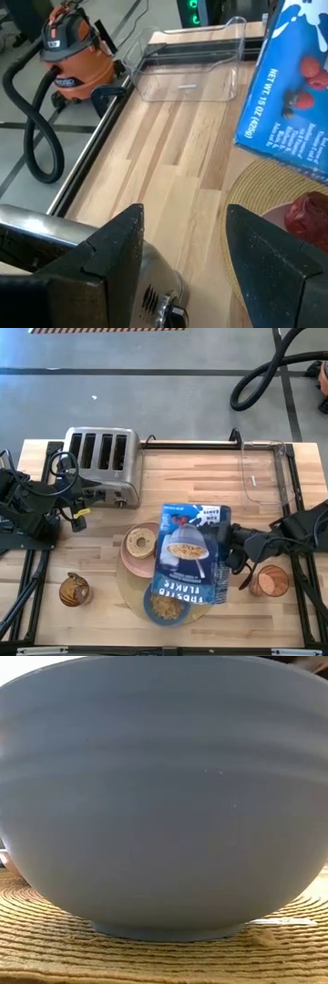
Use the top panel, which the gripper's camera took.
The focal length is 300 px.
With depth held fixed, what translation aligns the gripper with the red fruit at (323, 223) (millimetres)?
Slide 180 mm right and 128 mm down.
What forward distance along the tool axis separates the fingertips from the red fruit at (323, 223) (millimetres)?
209 mm along the approach axis.
